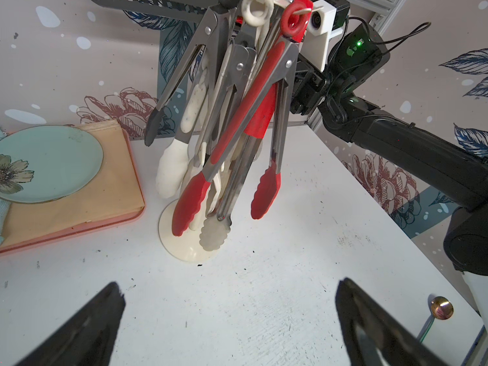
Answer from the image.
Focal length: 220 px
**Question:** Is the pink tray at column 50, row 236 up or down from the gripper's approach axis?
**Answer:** down

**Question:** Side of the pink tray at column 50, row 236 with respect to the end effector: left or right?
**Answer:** left

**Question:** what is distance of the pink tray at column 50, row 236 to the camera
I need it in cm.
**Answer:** roughly 37.5 centimetres

